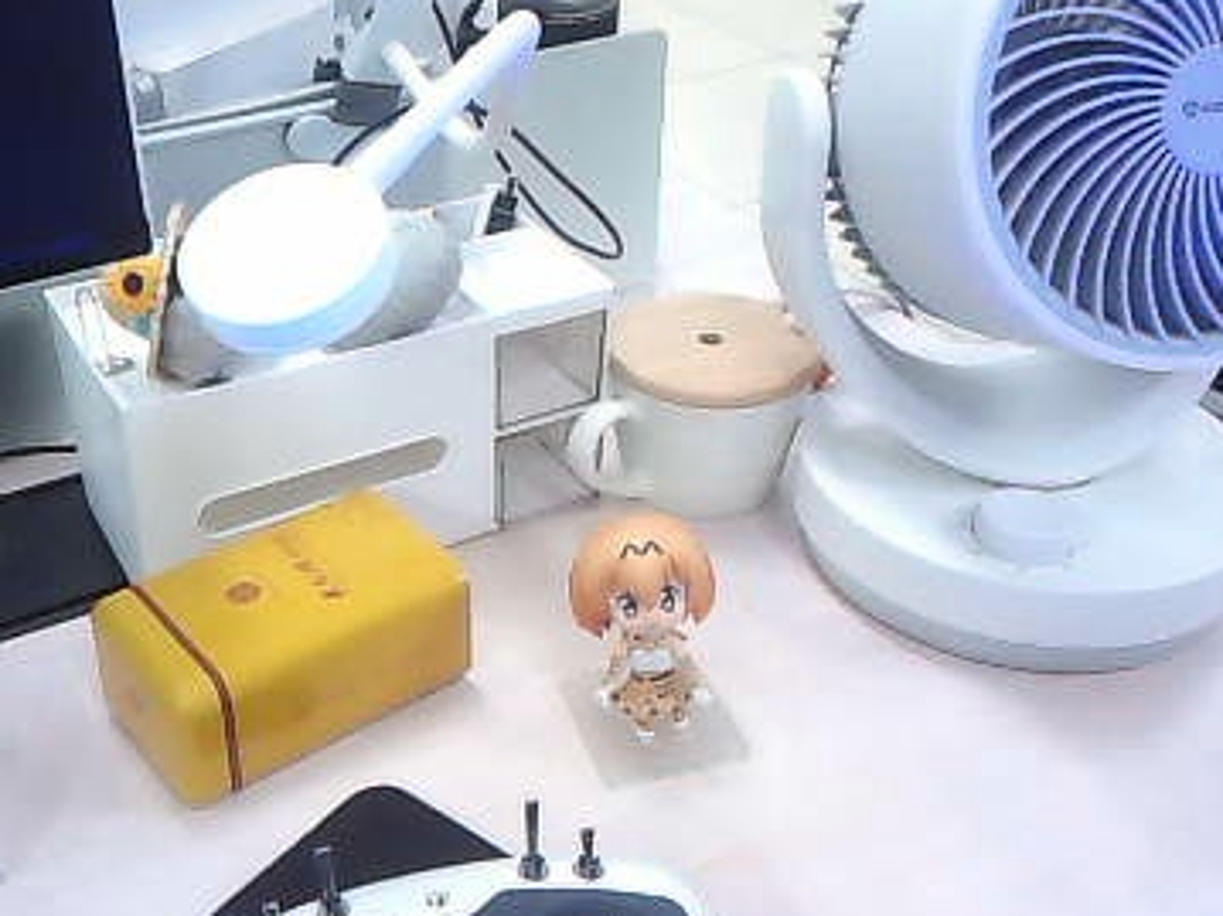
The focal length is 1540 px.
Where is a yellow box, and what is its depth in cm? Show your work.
Pixel: (281, 641)
Endpoints: (116, 721), (448, 555)
Span in pixels = √((448 - 116)² + (721 - 555)²) = 371 px
Actual span ≈ 15.0 cm
Distance = focal length · actual span / span in pixels = 1540 · 15.0 / 371 = 62.3 cm
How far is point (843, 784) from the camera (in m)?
0.611
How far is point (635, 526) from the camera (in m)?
0.599
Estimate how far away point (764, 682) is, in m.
0.662
